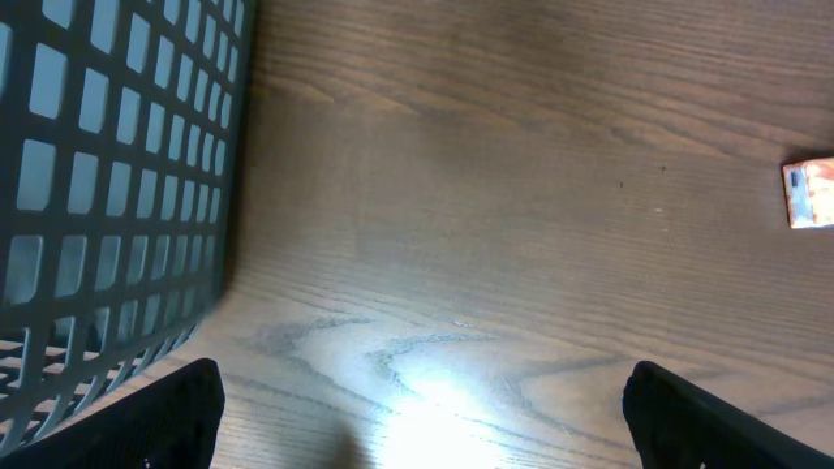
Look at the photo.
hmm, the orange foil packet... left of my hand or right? Right for the orange foil packet.
